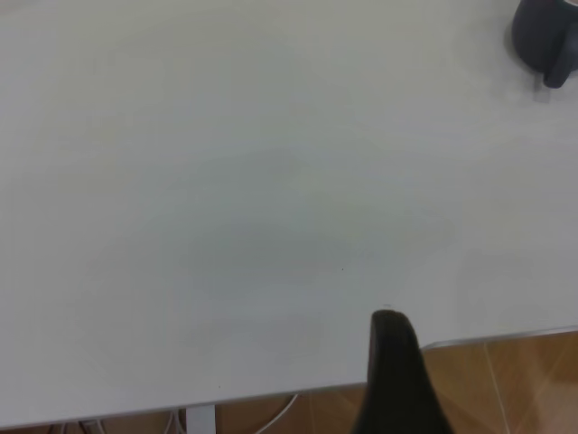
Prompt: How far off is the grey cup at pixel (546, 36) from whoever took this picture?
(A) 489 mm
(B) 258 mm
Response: (A)

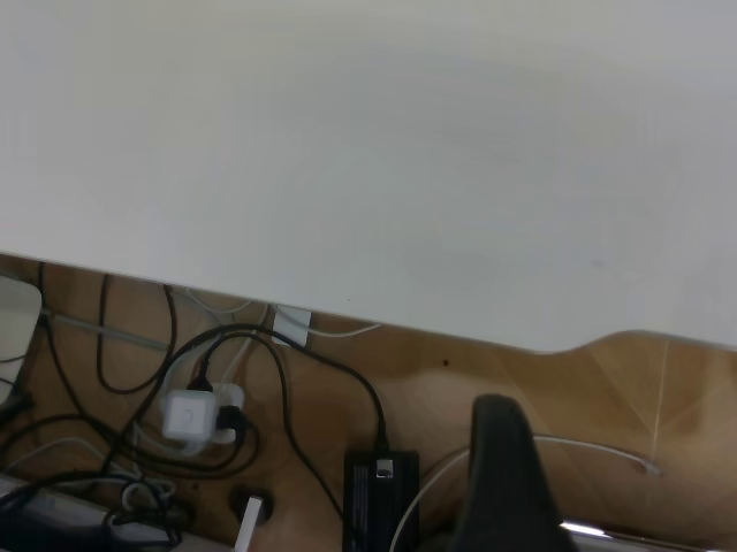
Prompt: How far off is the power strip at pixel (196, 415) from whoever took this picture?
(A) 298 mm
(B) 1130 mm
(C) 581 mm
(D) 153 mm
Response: (B)

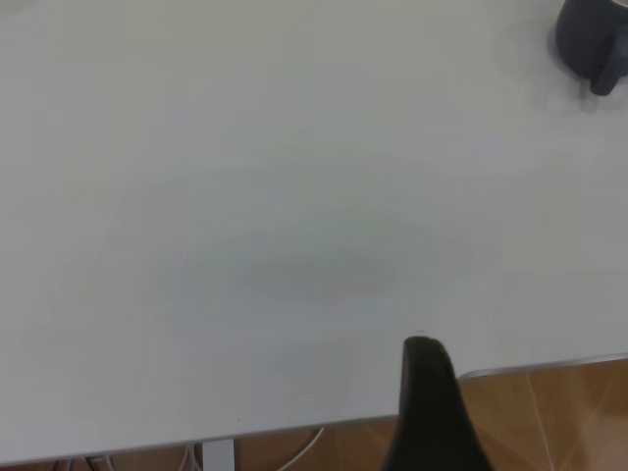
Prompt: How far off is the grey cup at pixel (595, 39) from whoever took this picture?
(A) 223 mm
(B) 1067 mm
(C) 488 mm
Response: (C)

